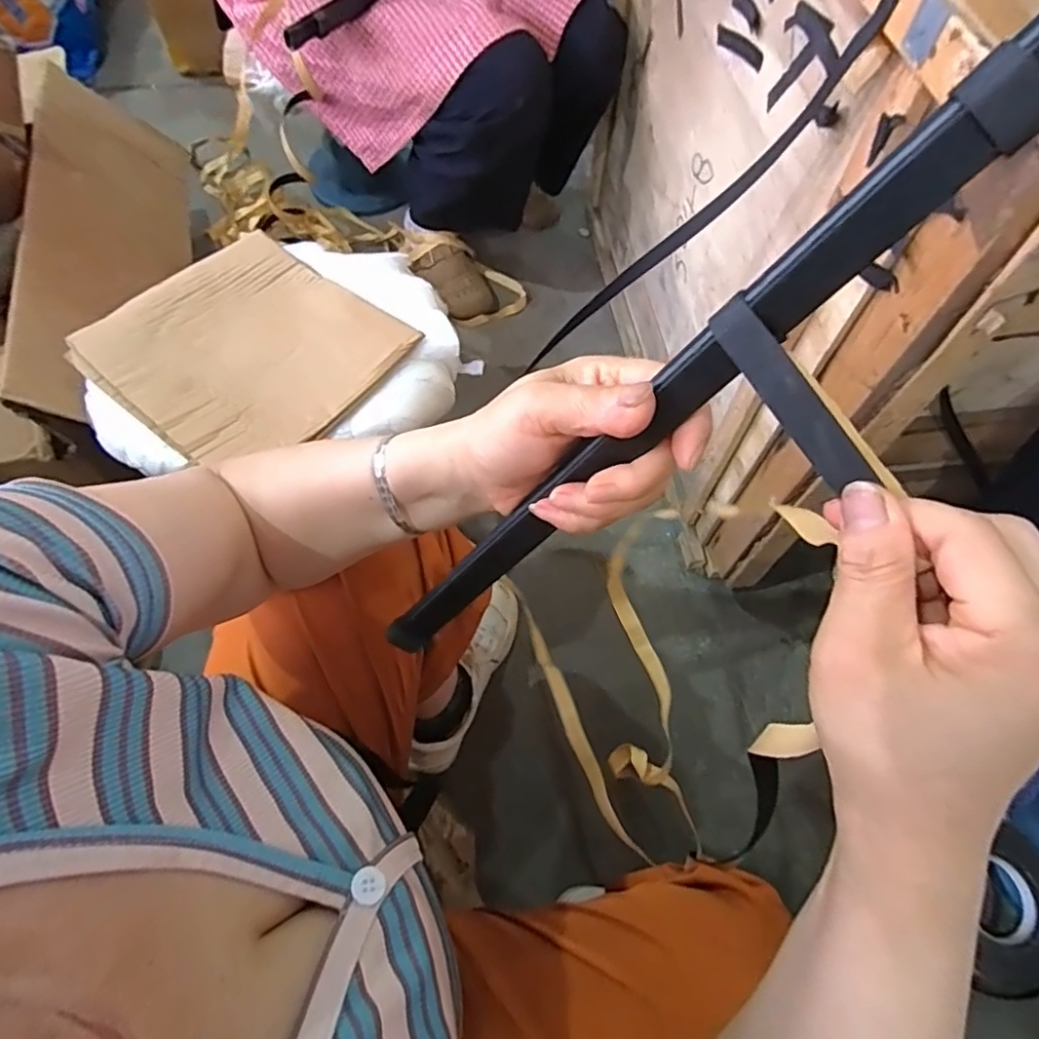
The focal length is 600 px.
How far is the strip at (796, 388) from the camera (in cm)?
20.5
